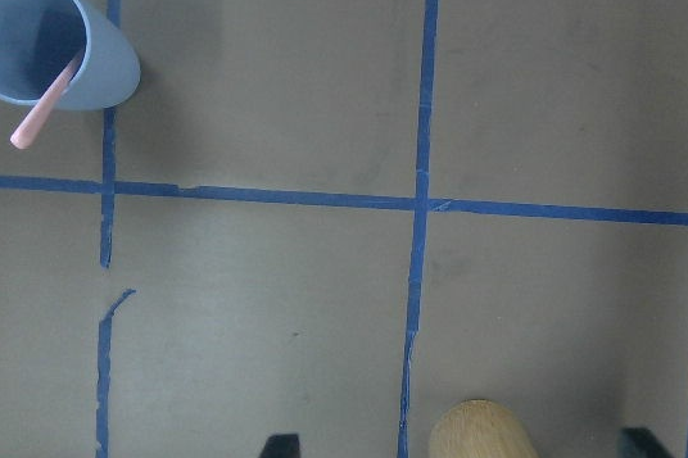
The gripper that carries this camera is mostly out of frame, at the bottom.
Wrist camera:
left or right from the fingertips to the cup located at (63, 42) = Left
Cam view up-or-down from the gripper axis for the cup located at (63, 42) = Up
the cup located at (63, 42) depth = 0.432 metres
